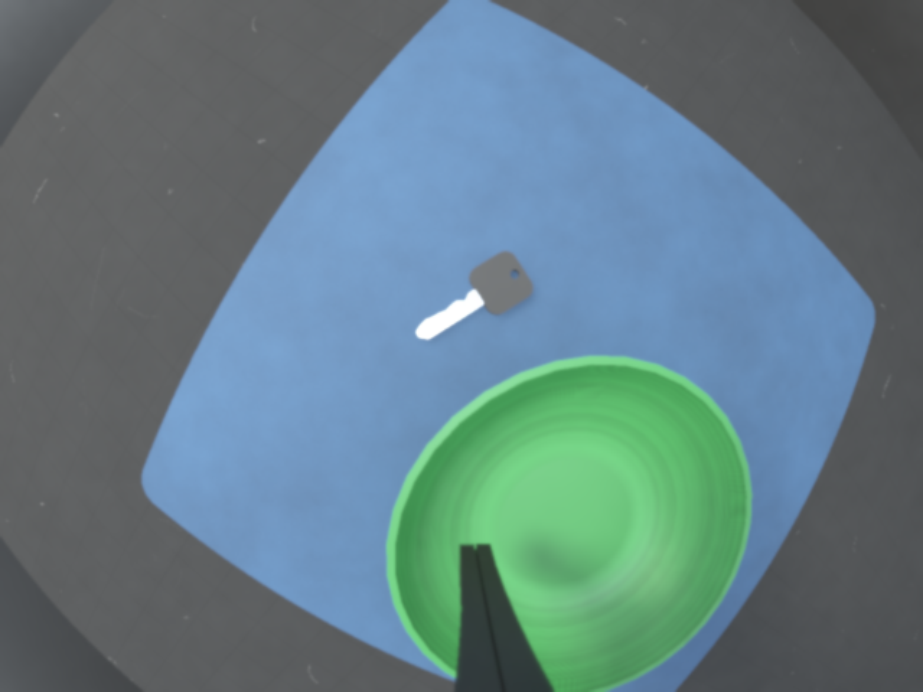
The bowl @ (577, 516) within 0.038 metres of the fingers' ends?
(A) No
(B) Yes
A
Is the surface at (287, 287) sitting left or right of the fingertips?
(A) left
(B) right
A
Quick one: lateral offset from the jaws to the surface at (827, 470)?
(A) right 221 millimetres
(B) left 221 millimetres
A
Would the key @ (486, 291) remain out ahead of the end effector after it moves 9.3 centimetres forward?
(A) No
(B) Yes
A
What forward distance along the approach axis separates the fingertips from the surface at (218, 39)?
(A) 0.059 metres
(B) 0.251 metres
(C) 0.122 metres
A
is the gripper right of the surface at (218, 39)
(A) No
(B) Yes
B
